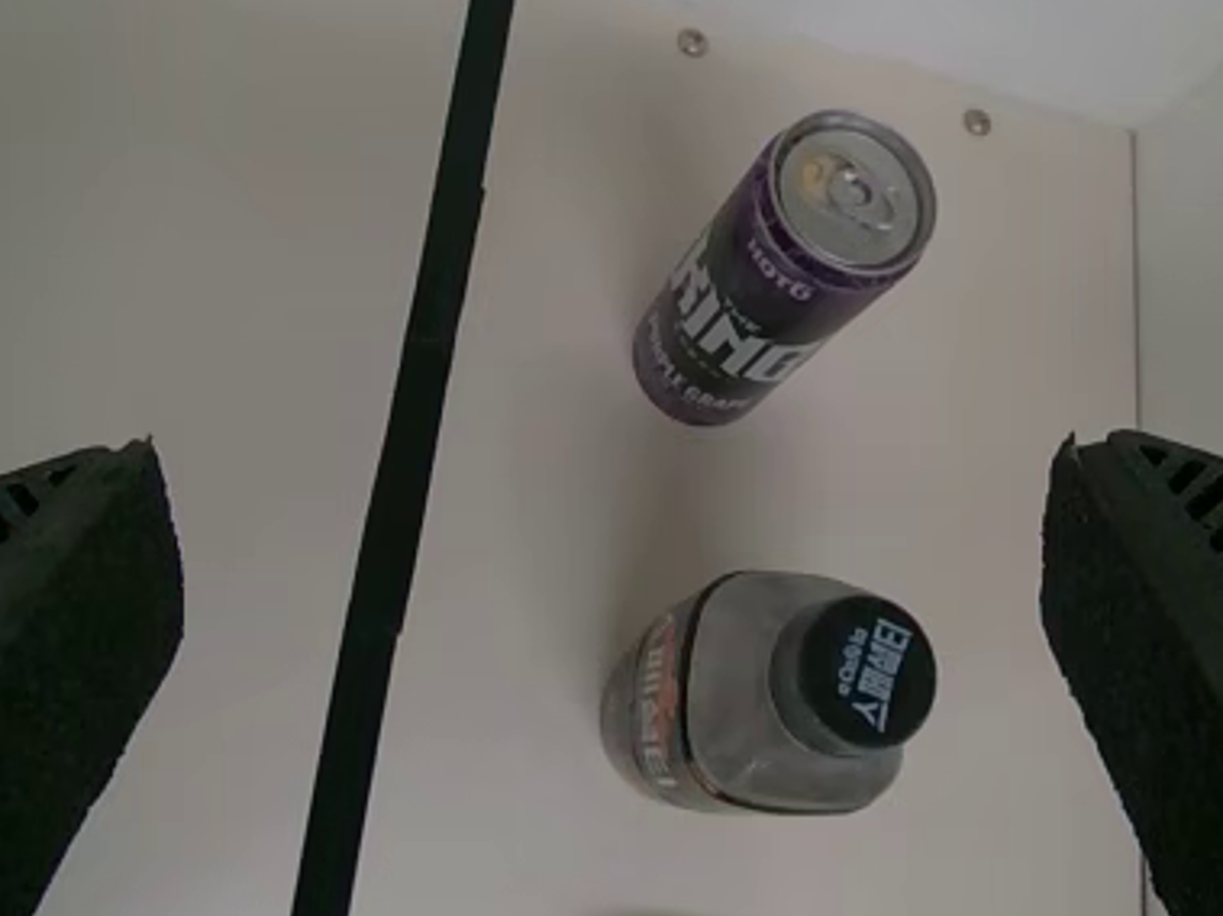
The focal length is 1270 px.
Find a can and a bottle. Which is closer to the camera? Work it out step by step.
Can: pixel (766, 282), depth ≈ 38.7 cm
Bottle: pixel (734, 701), depth ≈ 33.9 cm
Depths: 33.9 < 38.7
Closer to the camera: bottle
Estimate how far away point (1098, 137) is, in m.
0.62
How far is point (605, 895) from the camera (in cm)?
43.8
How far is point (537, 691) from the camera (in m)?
0.45
